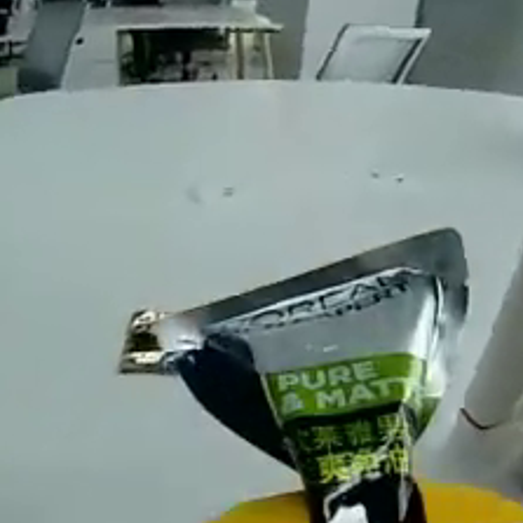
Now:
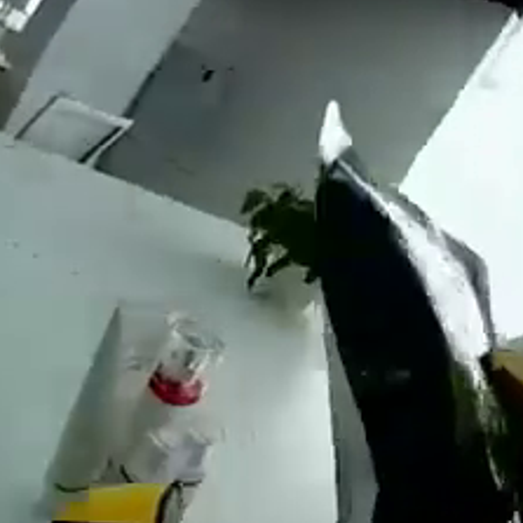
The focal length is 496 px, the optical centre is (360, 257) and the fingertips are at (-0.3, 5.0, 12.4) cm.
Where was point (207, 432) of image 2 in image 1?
out of view
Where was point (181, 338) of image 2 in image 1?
out of view
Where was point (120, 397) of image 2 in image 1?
out of view
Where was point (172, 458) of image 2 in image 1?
out of view
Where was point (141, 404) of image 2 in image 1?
out of view
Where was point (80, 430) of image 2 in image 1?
[506, 355]
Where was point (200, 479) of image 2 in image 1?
out of view
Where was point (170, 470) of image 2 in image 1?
out of view
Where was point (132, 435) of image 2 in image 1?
out of view
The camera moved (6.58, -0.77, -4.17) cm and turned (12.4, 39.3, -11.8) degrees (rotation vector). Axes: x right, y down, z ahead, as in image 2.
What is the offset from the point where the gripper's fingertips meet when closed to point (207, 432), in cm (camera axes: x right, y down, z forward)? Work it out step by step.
Match in image 1: out of view, so can't triangulate
Estimated depth ≈ 30.5 cm
Right of the camera ≈ -10.2 cm
Down from the camera ≈ 11.7 cm
From the fingertips = (right, down, depth) − fingertips = (-10.2, 11.7, 30.5) − (-0.3, 5.0, 12.4) = (-9.9, 6.7, 18.1) cm
Between the fingers? no
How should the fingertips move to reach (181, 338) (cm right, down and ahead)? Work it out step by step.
Match in image 1: out of view, so can't triangulate
Estimated depth ≈ 30.9 cm
Right of the camera ≈ -11.8 cm
Down from the camera ≈ 5.3 cm
From the fingertips = (right, down, depth) − fingertips = (-11.8, 5.3, 30.9) − (-0.3, 5.0, 12.4) = (-11.5, 0.3, 18.5) cm
Between the fingers? no
